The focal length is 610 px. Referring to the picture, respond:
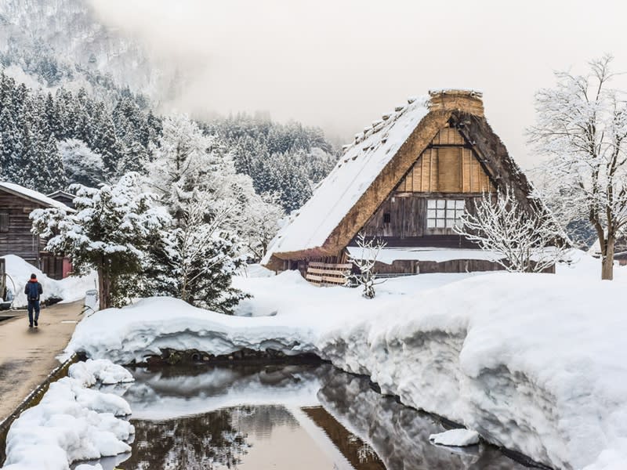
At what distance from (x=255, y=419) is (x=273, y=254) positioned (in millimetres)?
19581

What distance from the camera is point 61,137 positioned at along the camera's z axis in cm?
7031

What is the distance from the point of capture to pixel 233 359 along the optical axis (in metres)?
15.7

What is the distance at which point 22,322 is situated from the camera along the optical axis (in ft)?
66.1

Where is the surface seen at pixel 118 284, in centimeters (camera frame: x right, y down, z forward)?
(-569, 145, 1791)

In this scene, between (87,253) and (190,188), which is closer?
(87,253)

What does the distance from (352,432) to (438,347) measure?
1.98m

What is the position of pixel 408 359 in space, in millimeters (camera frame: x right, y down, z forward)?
(1700, 2218, 10938)

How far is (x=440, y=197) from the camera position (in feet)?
74.5

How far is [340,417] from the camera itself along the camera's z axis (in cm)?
1026

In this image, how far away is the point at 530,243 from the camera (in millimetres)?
16250

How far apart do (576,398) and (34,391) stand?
7454 mm

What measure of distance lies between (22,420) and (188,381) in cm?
579

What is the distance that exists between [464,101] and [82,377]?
637 inches

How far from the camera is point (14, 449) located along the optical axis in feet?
21.7

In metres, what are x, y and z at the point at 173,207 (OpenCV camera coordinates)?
(-7.10, -1.37, 31.08)

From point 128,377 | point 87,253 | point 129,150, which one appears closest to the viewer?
point 128,377

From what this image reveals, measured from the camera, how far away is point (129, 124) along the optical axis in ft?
255

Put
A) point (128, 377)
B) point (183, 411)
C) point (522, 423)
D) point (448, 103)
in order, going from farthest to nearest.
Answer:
1. point (448, 103)
2. point (128, 377)
3. point (183, 411)
4. point (522, 423)

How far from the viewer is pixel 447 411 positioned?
9898 millimetres

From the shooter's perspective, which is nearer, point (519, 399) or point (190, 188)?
point (519, 399)

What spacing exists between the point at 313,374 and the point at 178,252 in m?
6.27

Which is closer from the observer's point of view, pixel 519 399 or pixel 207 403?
pixel 519 399
